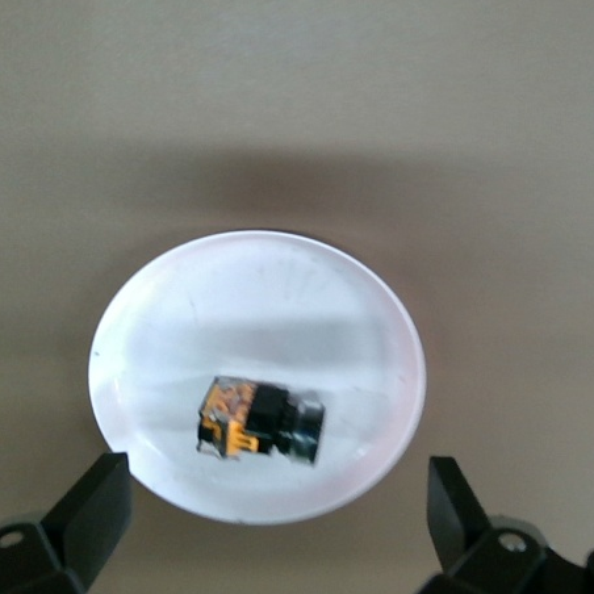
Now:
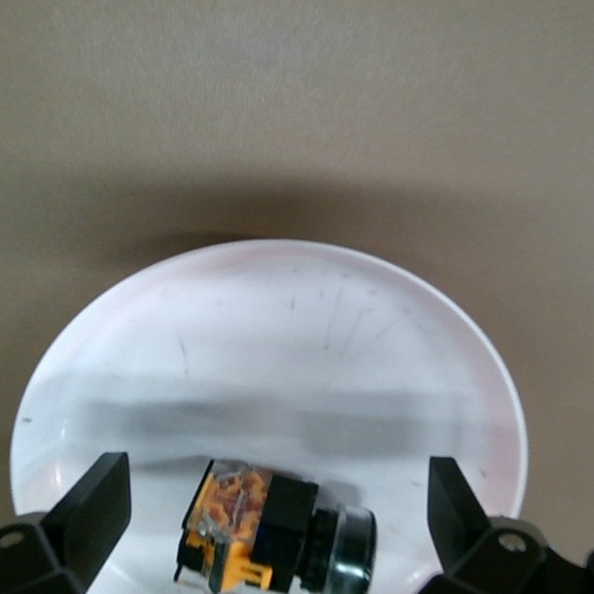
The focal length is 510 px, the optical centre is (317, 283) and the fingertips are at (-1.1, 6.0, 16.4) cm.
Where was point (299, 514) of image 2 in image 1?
[273, 407]
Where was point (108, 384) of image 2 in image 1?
[145, 330]
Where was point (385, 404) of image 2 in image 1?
[329, 333]
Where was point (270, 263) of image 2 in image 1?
[245, 245]
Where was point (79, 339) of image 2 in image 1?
[124, 302]
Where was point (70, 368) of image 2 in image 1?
[121, 320]
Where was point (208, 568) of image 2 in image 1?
[217, 440]
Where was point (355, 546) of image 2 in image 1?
[311, 425]
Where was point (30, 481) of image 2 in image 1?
[101, 395]
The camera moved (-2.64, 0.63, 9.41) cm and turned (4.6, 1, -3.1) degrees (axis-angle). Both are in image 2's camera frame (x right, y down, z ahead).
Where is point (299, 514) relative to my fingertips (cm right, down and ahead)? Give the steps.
In image 1: (273, 407)
Lens distortion: small
With the camera's turn undone = (273, 407) rotated by (-4.6, -1, 3.1) degrees = (255, 449)
Shift in y = 449 - 514 = -65 px
Pixels from centre = 449 - 283 = 166 px
Depth = (focal length * move down - pixels from centre * move ahead) / shift = (510 * 0.63 - 166 * 9.41) / (-65) = (321.3 - 1562.06) / (-65) = -1240.76 / (-65) = 19.1 cm
Right of the camera = (x - centre x) * depth / focal length = (299 - 317) * 19.1 / 510 = -0.7 cm
Down from the camera = (y - centre y) * depth / focal length = (514 - 283) * 19.1 / 510 = 8.7 cm
From the fingertips = (right, down, depth) - fingertips = (-0.7, 8.7, 19.1) - (-1.1, 6.0, 16.4) = (0.4, 2.7, 2.7) cm
Would closing now pinch that exact spot? no
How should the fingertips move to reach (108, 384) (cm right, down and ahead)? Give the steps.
In image 1: (145, 330)
Lens distortion: small
With the camera's turn undone = (145, 330) rotated by (-4.6, -1, 3.1) degrees = (130, 362)
Shift in x = 130 - 108 = 22 px
Pixels from centre = 130 - 317 = -187 px
Depth = (focal length * move right - pixels from centre * move ahead) / shift = (510 * (-2.64) - (-187) * 9.41) / 22 = (-1346.4 - (-1759.67)) / 22 = 413.27 / 22 = 18.8 cm
Right of the camera = (x - centre x) * depth / focal length = (108 - 317) * 18.8 / 510 = -7.7 cm
Down from the camera = (y - centre y) * depth / focal length = (384 - 283) * 18.8 / 510 = 3.7 cm
From the fingertips = (right, down, depth) - fingertips = (-7.7, 3.7, 18.8) - (-1.1, 6.0, 16.4) = (-6.6, -2.3, 2.4) cm
Would closing now pinch that exact spot? no
